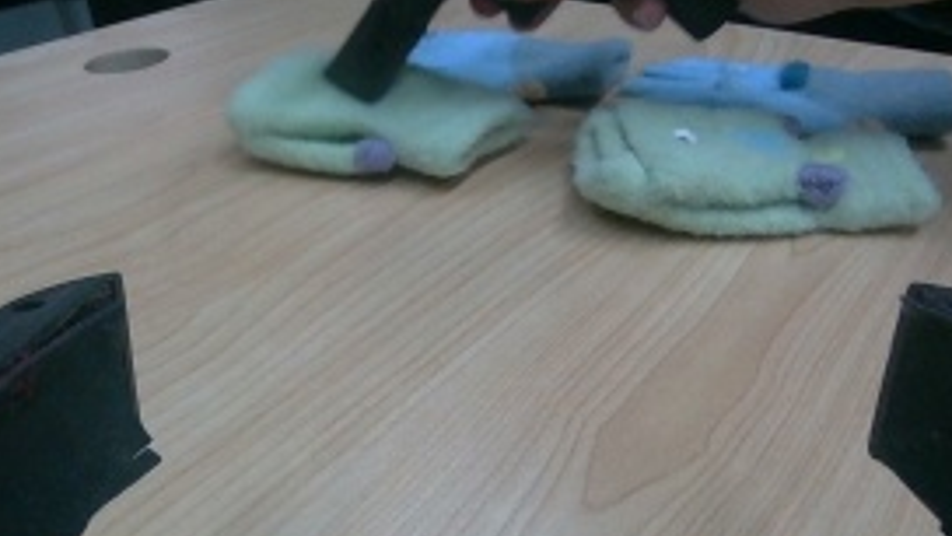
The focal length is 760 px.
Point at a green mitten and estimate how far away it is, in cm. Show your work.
Location: (442, 120)
Endpoints: (231, 98), (511, 143)
Span in pixels = √((511 - 231)² + (143 - 98)²) = 284 px
True span ≈ 11.4 cm
Depth = focal length × true span / span in pixels = 760 × 11.4 / 284 = 30.5 cm
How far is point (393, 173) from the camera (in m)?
0.307
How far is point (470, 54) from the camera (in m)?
0.400
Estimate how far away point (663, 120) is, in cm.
27.4
